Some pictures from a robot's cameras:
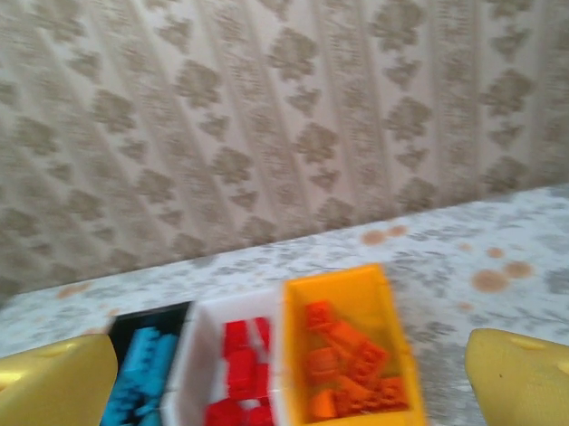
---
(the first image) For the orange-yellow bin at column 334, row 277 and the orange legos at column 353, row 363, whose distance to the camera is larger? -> the orange-yellow bin
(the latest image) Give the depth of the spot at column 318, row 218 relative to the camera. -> ~62.9 cm
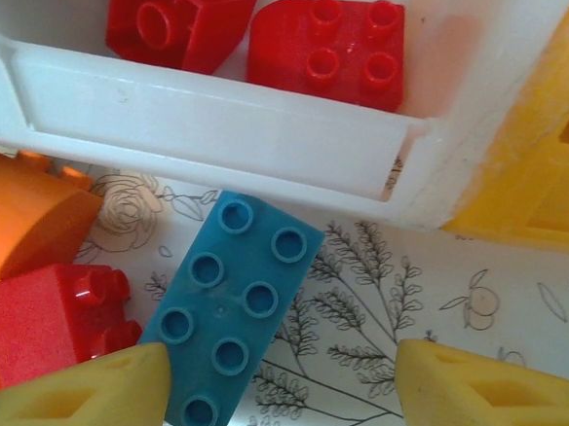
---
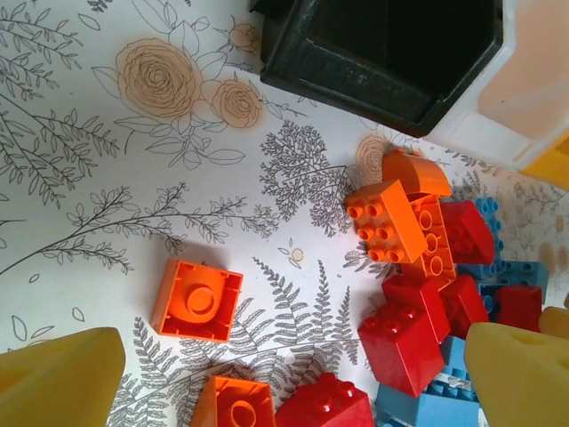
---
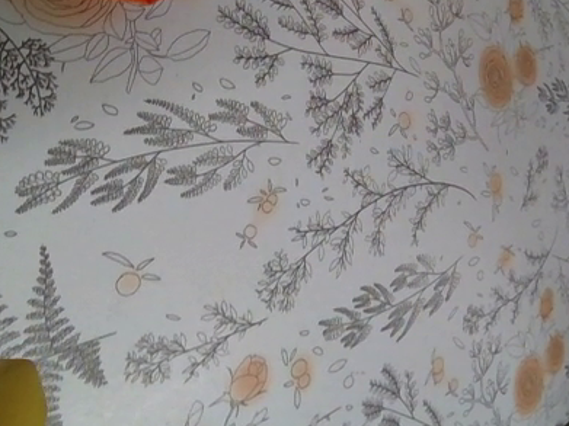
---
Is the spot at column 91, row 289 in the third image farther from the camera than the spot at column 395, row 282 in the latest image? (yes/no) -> no
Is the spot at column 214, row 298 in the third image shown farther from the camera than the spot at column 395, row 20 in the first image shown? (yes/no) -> no
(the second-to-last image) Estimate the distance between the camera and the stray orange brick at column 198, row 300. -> ~15.4 cm
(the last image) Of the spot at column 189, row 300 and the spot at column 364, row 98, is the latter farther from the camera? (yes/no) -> yes
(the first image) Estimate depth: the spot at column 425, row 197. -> ~60.0 cm
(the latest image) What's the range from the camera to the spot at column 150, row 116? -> ~19.6 cm
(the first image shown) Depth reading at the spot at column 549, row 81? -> ~49.3 cm
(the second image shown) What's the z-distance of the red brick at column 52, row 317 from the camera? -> ~9.2 cm
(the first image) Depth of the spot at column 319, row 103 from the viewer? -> ~52.1 cm
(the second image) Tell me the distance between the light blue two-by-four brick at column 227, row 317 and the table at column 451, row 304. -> ~7.1 cm
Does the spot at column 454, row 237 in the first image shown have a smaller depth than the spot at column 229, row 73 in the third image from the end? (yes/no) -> no
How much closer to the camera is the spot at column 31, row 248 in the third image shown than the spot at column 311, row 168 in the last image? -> 10.9 cm
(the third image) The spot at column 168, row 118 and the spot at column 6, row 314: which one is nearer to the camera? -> the spot at column 6, row 314
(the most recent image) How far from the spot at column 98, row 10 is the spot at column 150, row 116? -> ~3.8 cm
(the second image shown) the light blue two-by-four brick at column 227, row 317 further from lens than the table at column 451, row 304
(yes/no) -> no
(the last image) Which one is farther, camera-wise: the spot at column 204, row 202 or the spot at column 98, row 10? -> the spot at column 204, row 202
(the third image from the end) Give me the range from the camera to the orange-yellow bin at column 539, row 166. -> ~7.9 cm
